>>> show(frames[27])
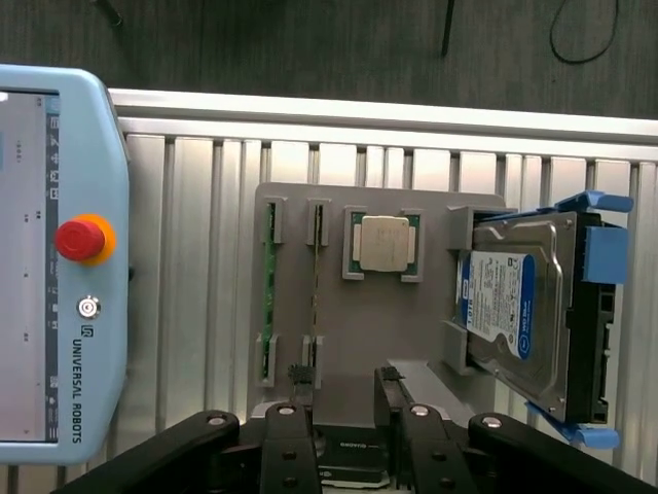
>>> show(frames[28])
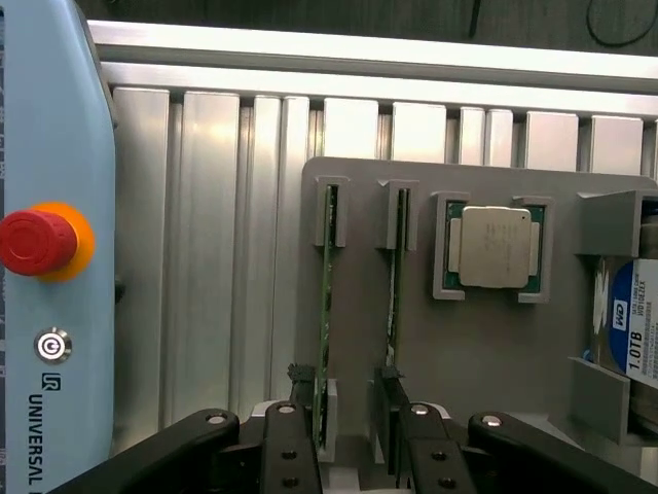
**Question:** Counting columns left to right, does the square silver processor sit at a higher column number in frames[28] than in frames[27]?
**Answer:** yes

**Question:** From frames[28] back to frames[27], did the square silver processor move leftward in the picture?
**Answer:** yes

